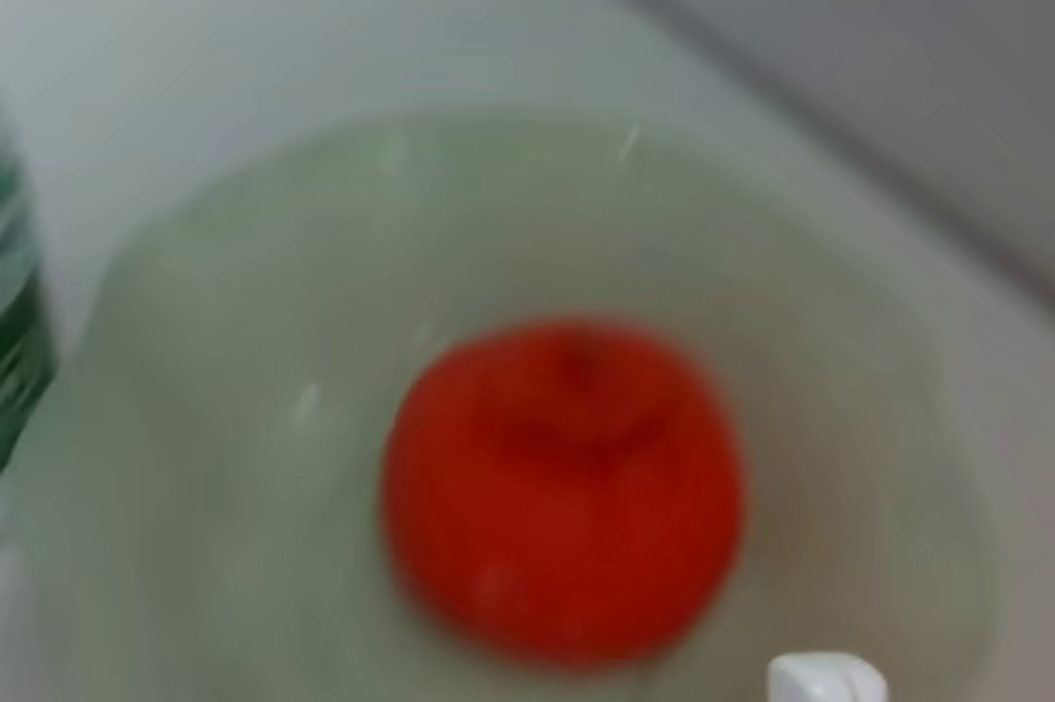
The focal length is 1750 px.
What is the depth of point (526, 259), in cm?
47.2
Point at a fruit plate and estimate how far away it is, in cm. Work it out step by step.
Location: (262, 691)
Opposite edges: (13, 478), (969, 478)
Apparent size = 969 - 13 = 956 px
True size: about 21.8 cm
Distance from the camera = focal length * true size / apparent size = 1750 * 21.8 / 956 = 39.9 cm
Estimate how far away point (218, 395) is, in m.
0.450
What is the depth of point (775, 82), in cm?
54.8
